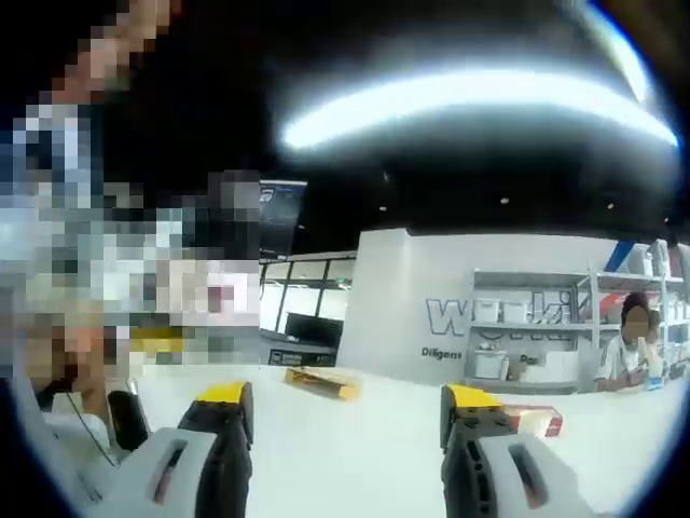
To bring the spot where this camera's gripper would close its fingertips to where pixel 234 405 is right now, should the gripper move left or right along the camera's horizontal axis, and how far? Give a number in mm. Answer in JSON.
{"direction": "left", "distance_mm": 60}

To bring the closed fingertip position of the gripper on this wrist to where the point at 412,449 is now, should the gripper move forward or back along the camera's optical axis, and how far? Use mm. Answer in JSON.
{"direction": "forward", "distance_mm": 176}

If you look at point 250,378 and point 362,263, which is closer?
point 250,378

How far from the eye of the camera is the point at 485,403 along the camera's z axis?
0.255ft

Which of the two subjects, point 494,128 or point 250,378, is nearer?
point 250,378

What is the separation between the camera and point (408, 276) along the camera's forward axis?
312.1 centimetres

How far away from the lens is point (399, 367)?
281.9cm

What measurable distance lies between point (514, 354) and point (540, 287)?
89.2cm

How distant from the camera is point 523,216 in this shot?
87.42 inches

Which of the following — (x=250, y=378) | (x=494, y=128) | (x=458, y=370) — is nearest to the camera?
(x=250, y=378)

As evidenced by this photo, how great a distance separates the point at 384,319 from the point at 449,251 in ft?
4.290

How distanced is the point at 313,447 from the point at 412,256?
3105 mm

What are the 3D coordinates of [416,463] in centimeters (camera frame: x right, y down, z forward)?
(10.7, 28.6, 24.9)

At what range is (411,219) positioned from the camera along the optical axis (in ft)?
10.083

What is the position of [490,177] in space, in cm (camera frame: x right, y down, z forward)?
(155.9, -107.2, 196.2)

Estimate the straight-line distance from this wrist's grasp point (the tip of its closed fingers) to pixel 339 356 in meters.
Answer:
3.282

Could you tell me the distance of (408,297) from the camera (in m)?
3.042

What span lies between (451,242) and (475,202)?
2.405 feet

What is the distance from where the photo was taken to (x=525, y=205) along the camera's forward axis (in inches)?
81.26

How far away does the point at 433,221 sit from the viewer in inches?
116.75

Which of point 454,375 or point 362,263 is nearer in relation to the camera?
point 454,375

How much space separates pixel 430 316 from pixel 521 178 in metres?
2.066

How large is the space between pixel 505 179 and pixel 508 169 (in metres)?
0.152

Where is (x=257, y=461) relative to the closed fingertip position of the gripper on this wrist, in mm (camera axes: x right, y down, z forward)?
(-122, 175, 70)

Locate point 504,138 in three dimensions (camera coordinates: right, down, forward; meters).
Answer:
(1.459, -1.275, 1.454)

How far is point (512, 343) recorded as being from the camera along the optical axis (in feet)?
6.962

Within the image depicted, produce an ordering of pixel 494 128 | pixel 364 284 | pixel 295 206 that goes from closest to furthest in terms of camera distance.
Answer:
pixel 295 206
pixel 494 128
pixel 364 284
